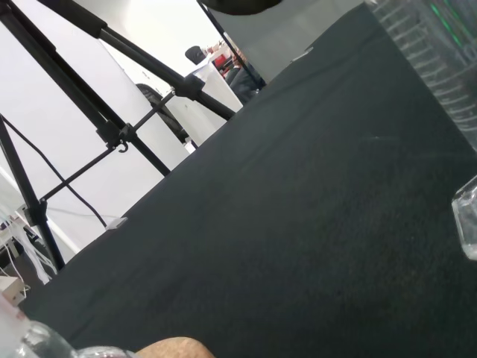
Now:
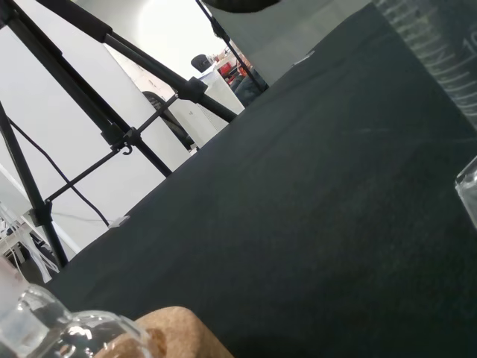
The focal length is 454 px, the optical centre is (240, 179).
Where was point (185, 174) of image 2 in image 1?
[183, 175]
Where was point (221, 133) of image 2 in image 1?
[219, 132]
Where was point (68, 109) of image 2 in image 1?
[61, 103]
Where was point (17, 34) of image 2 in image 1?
[10, 29]
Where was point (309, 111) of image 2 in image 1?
[312, 113]
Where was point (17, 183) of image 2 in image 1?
[11, 179]
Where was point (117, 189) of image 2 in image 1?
[111, 184]
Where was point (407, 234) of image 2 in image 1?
[428, 259]
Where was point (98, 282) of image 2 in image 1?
[97, 289]
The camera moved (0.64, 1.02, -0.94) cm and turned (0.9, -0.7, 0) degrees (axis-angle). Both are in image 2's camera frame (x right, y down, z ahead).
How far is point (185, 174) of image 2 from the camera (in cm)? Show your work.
Same point in image 1: (183, 175)
Lens distortion: small
Without the rotation = (183, 175) rotated by (-0.9, 0.7, 0) degrees = (189, 182)
Disparity in y = 182 - 174 = 8 px, too small to triangulate
Depth by eye ≈ 57.3 cm
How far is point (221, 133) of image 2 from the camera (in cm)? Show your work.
Same point in image 1: (219, 132)
Lens distortion: small
Without the rotation = (219, 132) rotated by (-0.9, 0.7, 0) degrees = (225, 139)
Disparity in y = 139 - 133 = 6 px, too small to triangulate
Depth by eye ≈ 67.9 cm
